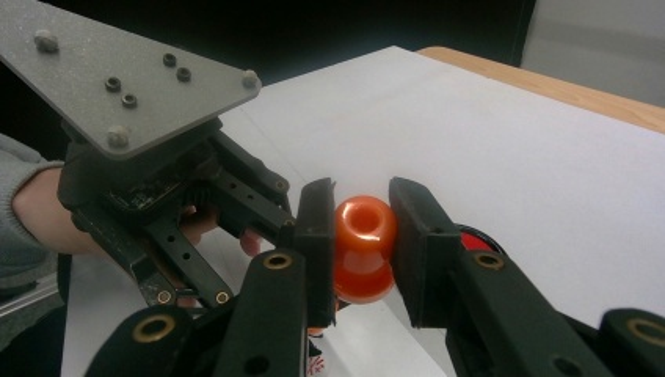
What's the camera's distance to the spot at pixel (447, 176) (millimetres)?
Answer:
303 mm
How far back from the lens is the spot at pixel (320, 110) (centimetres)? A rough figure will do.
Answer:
43 cm
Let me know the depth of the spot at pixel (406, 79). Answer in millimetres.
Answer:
476 mm
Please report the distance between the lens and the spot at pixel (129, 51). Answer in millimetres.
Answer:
110 mm
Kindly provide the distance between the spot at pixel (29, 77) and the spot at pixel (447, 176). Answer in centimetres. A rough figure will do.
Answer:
28 cm
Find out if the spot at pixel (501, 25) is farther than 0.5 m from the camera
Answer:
yes
